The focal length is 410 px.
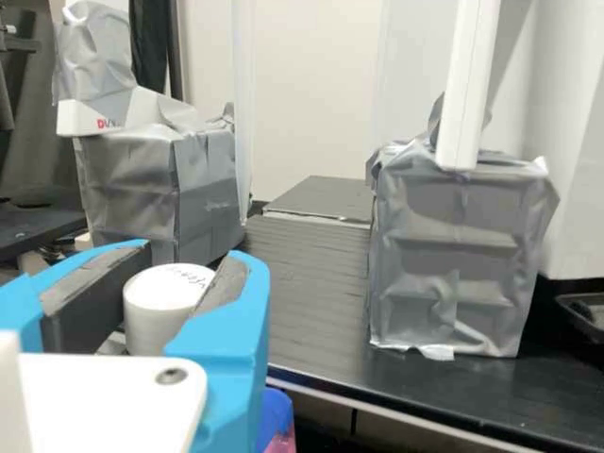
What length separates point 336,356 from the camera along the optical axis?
0.804 feet

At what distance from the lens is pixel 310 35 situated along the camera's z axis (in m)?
1.050

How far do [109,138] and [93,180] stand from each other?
0.040 meters

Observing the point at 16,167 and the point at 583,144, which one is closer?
the point at 583,144

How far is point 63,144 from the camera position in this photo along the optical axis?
1.169 meters

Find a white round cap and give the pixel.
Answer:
(158,315)

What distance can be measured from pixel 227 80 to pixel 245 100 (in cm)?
102.6

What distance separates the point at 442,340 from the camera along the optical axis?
0.248 meters

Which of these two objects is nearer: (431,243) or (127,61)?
(431,243)

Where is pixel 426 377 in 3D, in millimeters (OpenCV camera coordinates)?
(66, 83, 228)

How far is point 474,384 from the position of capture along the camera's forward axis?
0.734 ft

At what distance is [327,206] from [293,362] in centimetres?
34.6

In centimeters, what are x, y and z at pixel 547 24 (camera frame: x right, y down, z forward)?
(14.6, -12.2, 25.0)

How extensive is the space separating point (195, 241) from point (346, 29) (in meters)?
0.866

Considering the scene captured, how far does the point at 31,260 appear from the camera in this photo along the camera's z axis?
36.7 centimetres

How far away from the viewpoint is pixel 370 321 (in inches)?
10.19

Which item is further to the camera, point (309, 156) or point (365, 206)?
point (309, 156)

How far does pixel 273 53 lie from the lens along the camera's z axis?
3.597 ft
